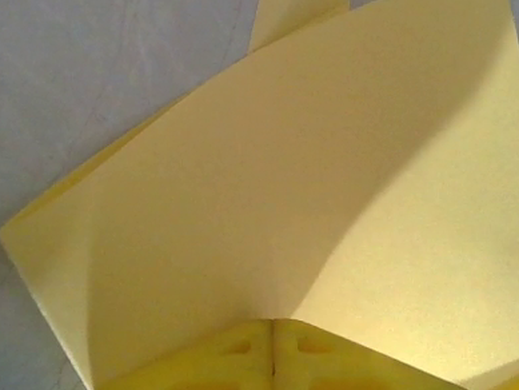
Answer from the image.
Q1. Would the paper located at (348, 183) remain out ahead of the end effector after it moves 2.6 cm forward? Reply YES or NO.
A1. NO

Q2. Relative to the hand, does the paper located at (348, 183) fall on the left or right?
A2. The paper located at (348, 183)? right.

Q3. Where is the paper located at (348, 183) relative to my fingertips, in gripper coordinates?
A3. You'd move 1.4 cm right, 2.5 cm up and 1.5 cm forward.

